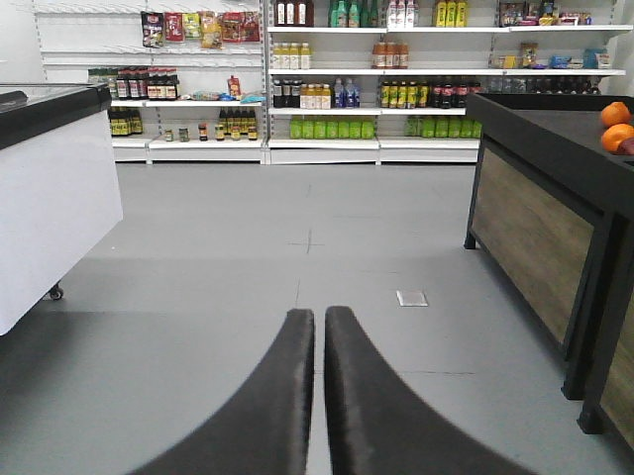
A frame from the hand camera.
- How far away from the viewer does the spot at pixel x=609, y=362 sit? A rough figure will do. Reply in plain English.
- It's roughly 1.2 m from the lens.
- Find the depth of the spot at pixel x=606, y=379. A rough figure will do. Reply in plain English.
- About 1.2 m.
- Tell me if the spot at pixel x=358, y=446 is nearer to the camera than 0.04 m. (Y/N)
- N
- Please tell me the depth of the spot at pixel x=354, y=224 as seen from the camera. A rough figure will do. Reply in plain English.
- 2.8 m, roughly.
